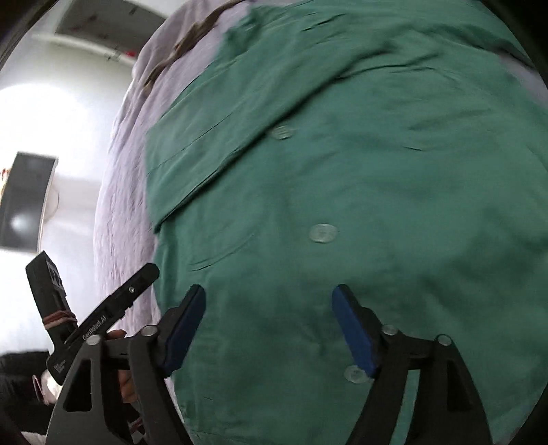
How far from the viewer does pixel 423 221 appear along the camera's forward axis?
0.338 ft

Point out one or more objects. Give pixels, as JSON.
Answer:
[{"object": "dark screen", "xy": [27, 198]}]

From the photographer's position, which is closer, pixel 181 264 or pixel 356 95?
pixel 356 95

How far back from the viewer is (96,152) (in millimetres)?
1192

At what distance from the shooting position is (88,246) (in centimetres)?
108.8

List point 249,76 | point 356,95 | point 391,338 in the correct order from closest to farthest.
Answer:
point 391,338, point 356,95, point 249,76

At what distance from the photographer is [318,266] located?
142mm

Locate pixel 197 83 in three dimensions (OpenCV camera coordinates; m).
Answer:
(-0.126, -0.264, 0.289)

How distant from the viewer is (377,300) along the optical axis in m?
0.114

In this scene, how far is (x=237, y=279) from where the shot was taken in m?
0.183

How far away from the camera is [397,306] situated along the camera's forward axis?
0.105 m

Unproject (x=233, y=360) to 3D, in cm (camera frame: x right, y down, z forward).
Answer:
(-3.4, 12.2, 17.2)

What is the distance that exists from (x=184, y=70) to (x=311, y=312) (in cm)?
53.2

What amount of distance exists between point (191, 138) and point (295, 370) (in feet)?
0.985

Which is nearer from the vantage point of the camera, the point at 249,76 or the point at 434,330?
the point at 434,330

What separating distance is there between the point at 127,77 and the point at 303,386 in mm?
2628

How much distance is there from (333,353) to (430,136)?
16.6cm

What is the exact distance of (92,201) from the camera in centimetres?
116.0
